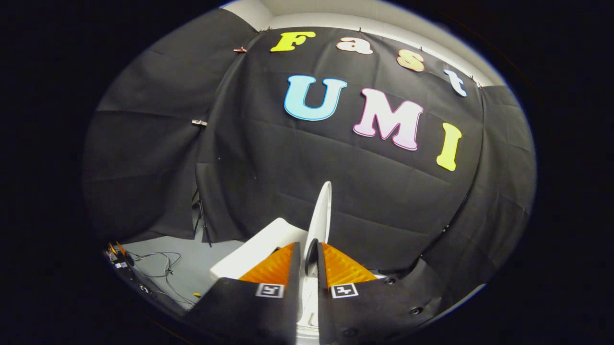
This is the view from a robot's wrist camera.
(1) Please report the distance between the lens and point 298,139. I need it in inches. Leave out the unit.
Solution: 31.2
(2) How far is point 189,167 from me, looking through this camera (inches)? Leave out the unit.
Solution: 30.8
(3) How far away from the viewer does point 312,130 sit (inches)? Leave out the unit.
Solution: 30.4
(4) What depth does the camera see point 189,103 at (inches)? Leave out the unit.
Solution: 24.1
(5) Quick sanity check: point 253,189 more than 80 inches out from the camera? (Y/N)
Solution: N.
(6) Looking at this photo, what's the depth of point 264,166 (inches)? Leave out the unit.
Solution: 33.2
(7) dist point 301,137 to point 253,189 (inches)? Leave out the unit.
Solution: 17.2
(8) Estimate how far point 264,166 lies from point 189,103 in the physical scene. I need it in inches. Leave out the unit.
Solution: 26.7
